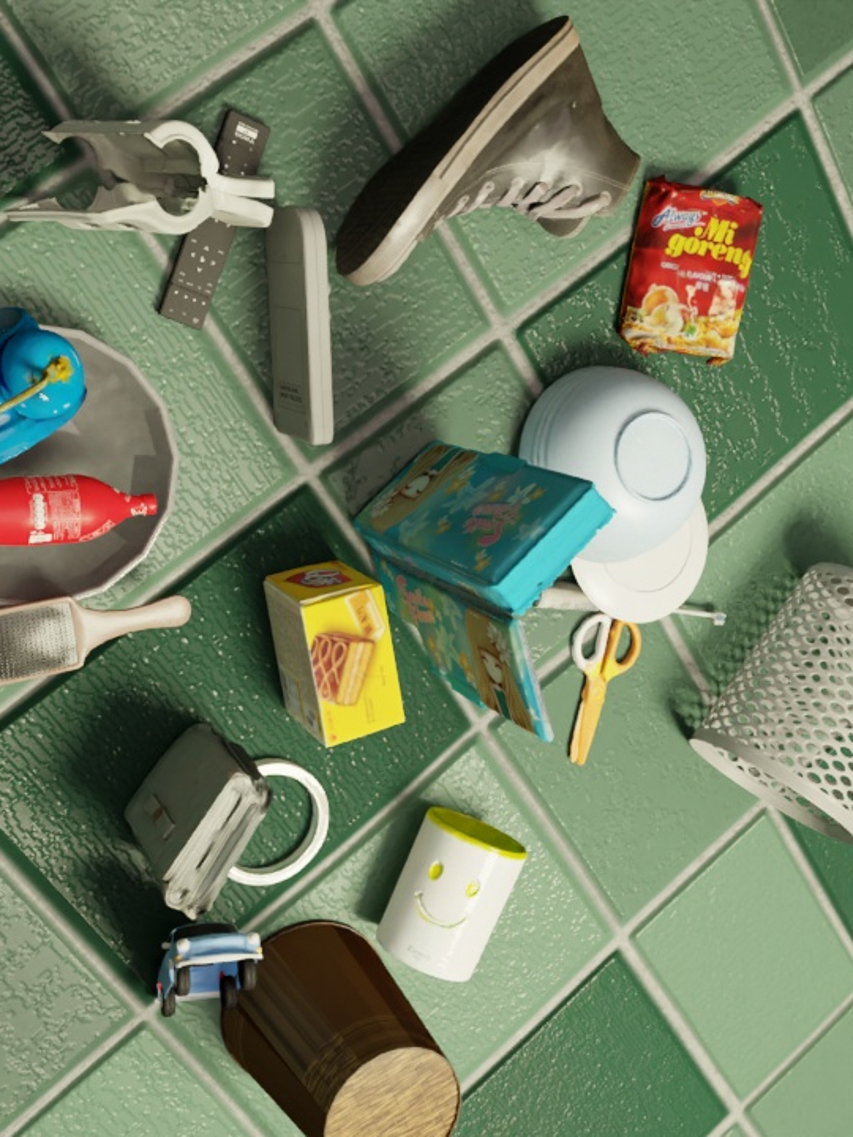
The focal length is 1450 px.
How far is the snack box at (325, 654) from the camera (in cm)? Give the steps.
Opposite edges: (319, 563), (350, 742)
Real size ≈ 12.6 cm
Apparent size = √((350 − 319)² + (742 − 563)²) = 182 px
Depth = focal length × real size ÷ apparent size = 1450 × 12.6 ÷ 182 = 100.4 cm
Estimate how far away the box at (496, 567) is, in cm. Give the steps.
Opposite edges: (517, 457), (454, 691)
Real size ≈ 16.0 cm
Apparent size = √((517 − 454)² + (691 − 457)²) = 242 px
Depth = focal length × real size ÷ apparent size = 1450 × 16.0 ÷ 242 = 95.9 cm
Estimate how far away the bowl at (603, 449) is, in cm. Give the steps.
Opposite edges: (609, 365), (609, 563)
Real size ≈ 14.7 cm
Apparent size = 563 − 365 = 198 px
Depth = focal length × real size ÷ apparent size = 1450 × 14.7 ÷ 198 = 107.7 cm
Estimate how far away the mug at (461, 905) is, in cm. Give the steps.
Opposite edges: (481, 820), (417, 971)
Real size ≈ 12.4 cm
Apparent size = √((481 − 417)² + (971 − 820)²) = 164 px
Depth = focal length × real size ÷ apparent size = 1450 × 12.4 ÷ 164 = 109.6 cm
